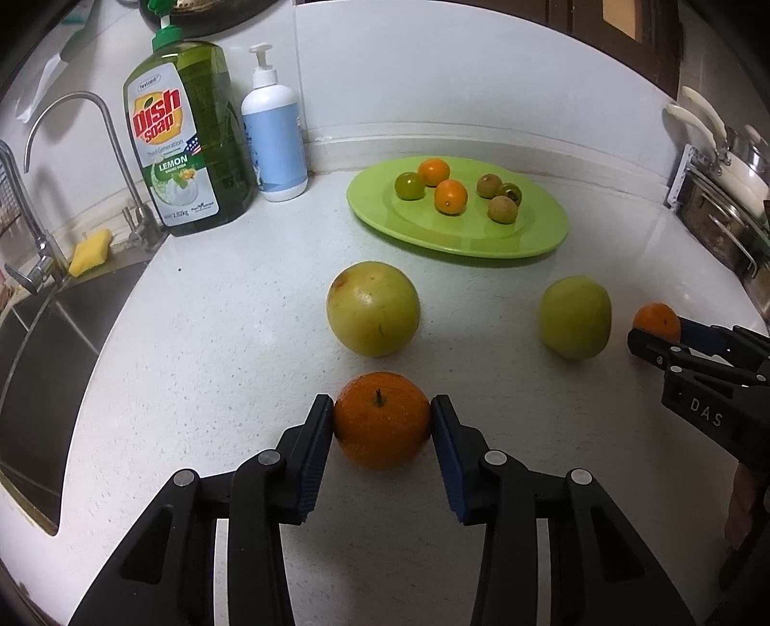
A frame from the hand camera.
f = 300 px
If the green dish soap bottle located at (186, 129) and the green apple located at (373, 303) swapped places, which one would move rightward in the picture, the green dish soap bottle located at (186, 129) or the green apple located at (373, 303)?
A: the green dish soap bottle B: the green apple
A
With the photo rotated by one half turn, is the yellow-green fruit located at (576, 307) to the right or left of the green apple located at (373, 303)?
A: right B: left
B
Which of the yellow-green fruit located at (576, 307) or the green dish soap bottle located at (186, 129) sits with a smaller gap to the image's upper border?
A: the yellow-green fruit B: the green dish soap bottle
B
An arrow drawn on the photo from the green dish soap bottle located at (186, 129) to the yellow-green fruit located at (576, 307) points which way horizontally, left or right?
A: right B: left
A
